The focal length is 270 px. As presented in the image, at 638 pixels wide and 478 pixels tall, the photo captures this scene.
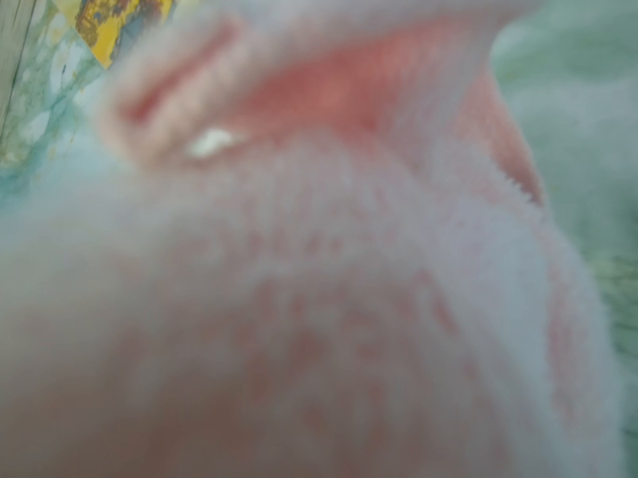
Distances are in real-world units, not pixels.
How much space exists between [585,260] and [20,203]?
0.401 metres

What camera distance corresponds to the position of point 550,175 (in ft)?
0.274

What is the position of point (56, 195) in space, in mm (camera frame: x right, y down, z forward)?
(-215, -34, 227)

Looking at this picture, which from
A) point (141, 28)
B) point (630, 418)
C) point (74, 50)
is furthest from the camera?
point (74, 50)

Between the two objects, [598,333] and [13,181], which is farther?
[13,181]

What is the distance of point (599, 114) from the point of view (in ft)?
0.258

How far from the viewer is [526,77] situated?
0.287 feet

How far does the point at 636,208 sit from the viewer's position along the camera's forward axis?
0.243 feet

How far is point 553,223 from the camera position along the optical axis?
3.25 inches

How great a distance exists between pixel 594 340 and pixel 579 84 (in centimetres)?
7.4

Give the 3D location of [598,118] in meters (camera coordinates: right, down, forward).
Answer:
(0.086, -0.035, 0.079)

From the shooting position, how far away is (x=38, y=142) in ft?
0.819

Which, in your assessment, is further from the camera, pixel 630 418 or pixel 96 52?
pixel 96 52

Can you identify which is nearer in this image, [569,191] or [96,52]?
[569,191]

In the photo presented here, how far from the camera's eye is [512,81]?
89 mm

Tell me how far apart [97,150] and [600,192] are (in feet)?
0.931

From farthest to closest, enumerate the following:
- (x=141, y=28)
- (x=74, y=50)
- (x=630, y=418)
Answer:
1. (x=74, y=50)
2. (x=141, y=28)
3. (x=630, y=418)

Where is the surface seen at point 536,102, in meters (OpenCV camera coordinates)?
(0.073, -0.043, 0.086)

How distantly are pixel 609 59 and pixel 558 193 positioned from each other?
0.041 metres

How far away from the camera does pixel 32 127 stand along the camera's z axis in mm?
256

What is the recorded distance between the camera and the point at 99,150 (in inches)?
7.95

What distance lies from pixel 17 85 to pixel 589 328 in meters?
0.459

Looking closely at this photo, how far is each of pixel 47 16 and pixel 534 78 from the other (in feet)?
1.278
